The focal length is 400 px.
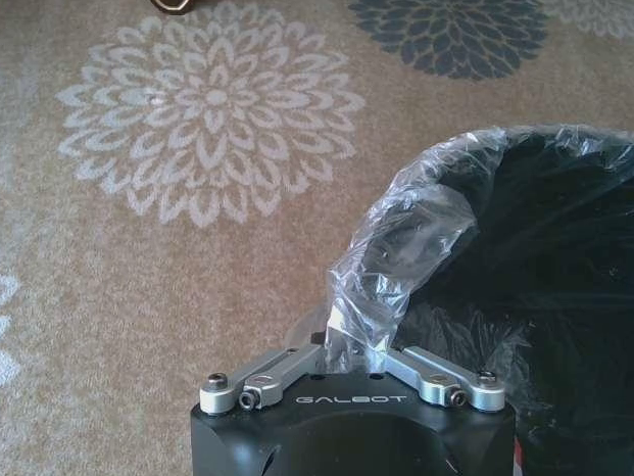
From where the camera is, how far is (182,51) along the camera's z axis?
0.659 metres

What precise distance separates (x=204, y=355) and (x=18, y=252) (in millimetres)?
268

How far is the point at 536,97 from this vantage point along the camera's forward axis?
0.680 m

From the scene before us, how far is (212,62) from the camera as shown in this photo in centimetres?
65.5

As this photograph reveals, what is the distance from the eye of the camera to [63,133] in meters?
0.572

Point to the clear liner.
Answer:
(397, 251)

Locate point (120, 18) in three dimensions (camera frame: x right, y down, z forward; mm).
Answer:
(-330, -369, 680)

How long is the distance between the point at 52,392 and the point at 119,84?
17.61 inches

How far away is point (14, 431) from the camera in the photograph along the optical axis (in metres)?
0.409

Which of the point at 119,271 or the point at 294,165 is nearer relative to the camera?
the point at 119,271

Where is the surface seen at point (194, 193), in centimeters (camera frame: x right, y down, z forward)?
(-16.6, -6.0, 54.8)

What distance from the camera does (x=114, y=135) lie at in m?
0.578

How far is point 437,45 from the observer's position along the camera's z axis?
715mm

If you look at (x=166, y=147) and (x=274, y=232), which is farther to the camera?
(x=166, y=147)

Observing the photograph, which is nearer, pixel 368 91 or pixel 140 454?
pixel 140 454

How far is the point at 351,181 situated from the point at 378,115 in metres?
0.133

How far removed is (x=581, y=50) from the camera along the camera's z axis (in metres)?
0.741

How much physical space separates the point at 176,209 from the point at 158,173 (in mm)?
65
